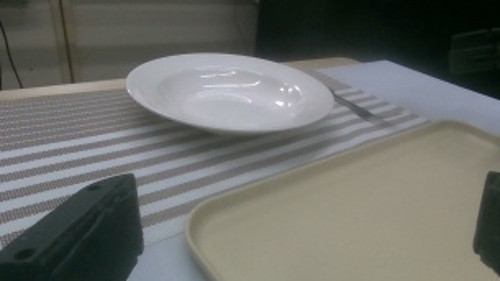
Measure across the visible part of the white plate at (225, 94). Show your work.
Actual size: about 20.6 cm
Edge pixels: (130, 94), (330, 94)
Apparent size = 330 - 130 = 200 px
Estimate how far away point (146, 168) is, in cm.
28.7
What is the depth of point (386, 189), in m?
0.301
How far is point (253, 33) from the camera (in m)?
1.804
